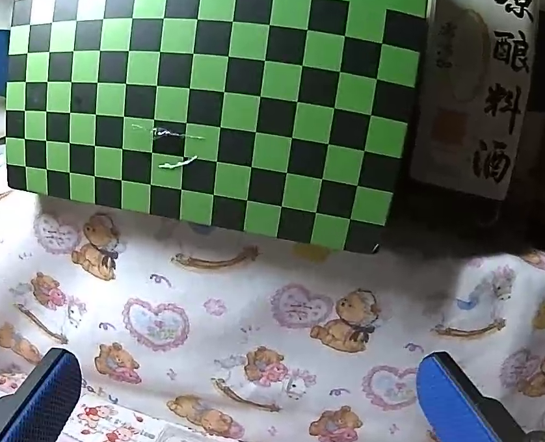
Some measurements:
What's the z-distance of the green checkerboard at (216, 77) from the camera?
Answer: roughly 5.3in
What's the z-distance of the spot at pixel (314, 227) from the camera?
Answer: roughly 5.9in
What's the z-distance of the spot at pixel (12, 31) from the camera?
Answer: roughly 5.3in
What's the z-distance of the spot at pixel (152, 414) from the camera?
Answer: roughly 8.5in
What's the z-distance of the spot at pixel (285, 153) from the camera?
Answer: roughly 5.5in
